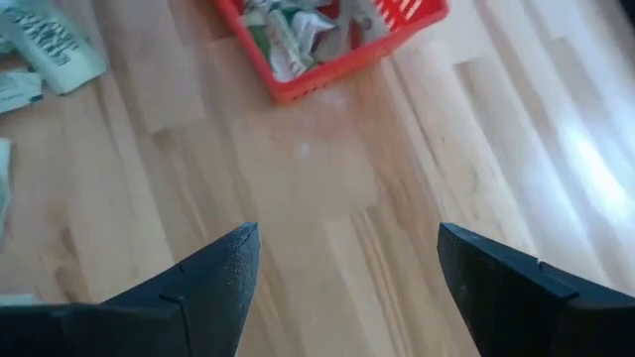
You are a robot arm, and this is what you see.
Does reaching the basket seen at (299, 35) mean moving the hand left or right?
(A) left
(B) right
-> A
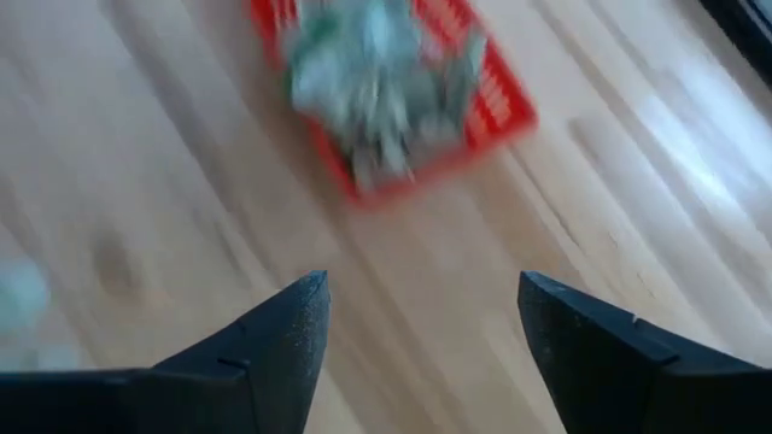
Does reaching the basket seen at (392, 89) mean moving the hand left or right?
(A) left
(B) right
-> A
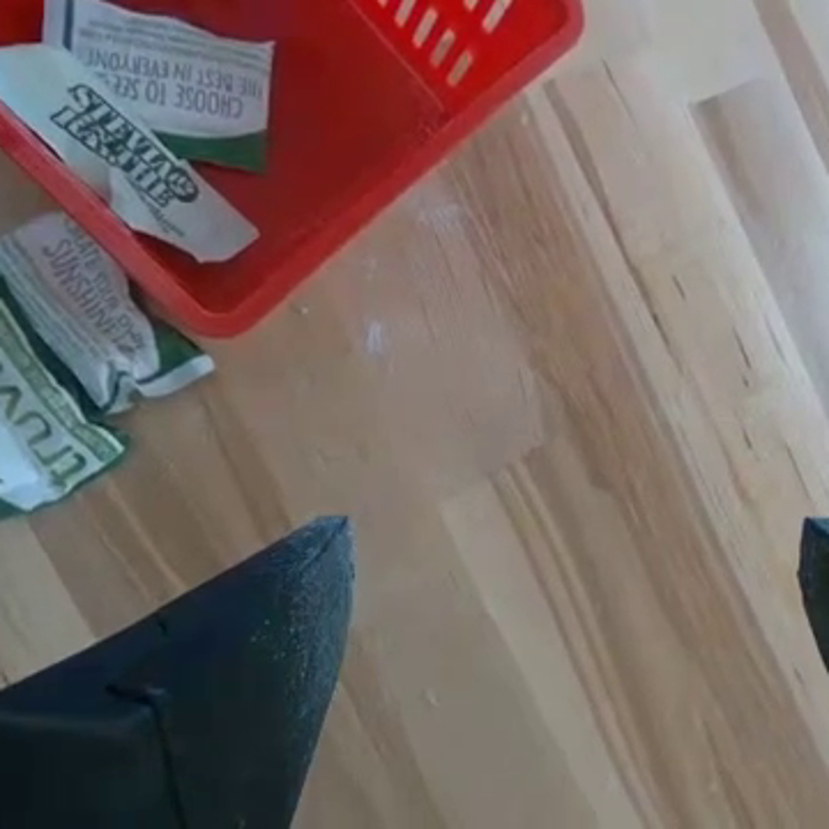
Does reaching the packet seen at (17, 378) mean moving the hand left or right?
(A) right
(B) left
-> B
